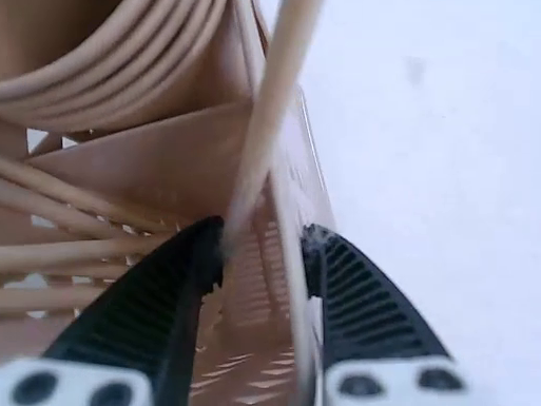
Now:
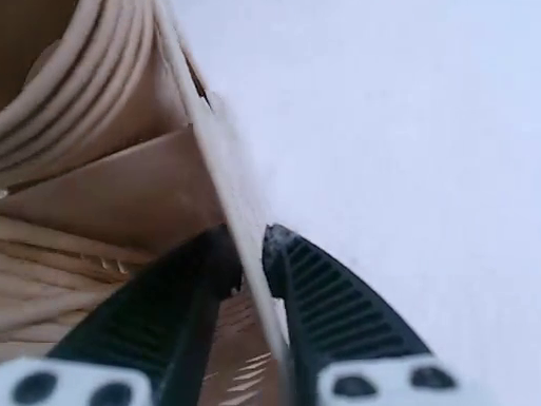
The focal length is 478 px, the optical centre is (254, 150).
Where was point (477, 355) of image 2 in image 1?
hidden
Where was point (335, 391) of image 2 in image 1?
on the gripper
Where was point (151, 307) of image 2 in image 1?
on the gripper
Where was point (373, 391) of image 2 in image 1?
on the gripper
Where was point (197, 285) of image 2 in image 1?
on the gripper
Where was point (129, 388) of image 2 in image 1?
on the gripper
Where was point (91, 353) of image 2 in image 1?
on the gripper
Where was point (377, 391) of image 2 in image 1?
on the gripper
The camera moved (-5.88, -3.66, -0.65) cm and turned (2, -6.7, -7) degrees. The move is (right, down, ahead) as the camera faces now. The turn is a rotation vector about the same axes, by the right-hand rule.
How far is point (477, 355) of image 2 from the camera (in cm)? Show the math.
Same point in image 1: hidden, so can't triangulate
Estimated depth ≈ 25.6 cm
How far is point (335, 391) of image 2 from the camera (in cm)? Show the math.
Same point in image 1: it moves with the camera, so can't triangulate
Estimated depth ≈ 7.4 cm
